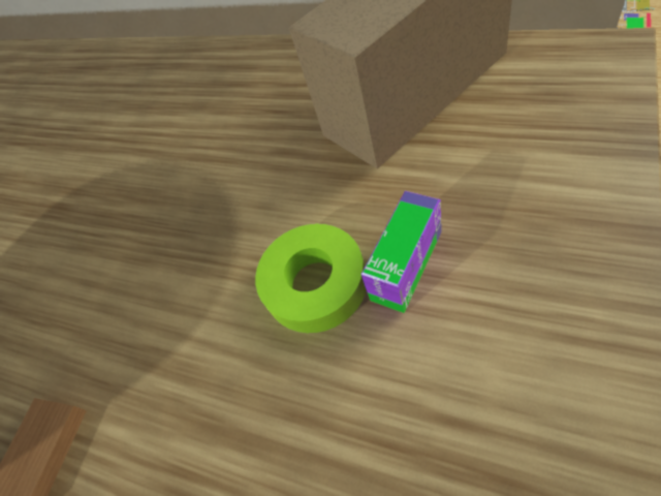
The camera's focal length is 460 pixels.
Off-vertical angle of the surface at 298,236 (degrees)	90°
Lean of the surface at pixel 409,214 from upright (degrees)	90°
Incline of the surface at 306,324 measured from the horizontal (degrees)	88°
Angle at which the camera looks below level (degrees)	55°
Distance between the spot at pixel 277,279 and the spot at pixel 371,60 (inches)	5.8 inches
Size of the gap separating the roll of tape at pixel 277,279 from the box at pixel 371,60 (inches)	2.7 inches
